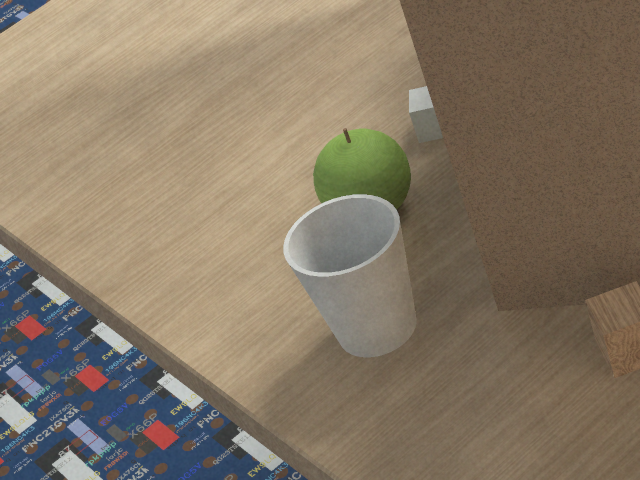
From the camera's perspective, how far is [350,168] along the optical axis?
38.64 inches

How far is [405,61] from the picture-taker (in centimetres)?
114.8

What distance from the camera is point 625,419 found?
2.729 feet

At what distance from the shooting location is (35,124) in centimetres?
123.7

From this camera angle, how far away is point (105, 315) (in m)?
1.052

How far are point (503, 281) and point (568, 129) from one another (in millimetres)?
118

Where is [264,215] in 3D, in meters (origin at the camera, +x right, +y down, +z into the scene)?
(-0.037, -0.016, 1.059)

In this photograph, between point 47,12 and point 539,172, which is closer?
point 539,172

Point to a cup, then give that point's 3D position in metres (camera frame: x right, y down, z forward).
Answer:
(361,292), at (0.023, 0.029, 0.883)

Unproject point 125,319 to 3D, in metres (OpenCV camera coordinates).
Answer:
(-0.125, 0.051, 1.022)

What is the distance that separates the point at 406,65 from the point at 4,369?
1.423 metres

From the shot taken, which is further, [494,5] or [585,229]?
[585,229]

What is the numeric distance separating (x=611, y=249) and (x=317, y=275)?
16.2cm

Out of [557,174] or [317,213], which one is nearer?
[557,174]

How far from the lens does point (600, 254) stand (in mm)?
877

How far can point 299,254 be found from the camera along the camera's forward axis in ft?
3.002

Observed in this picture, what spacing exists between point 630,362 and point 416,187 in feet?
0.761

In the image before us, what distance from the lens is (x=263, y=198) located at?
107.4 centimetres
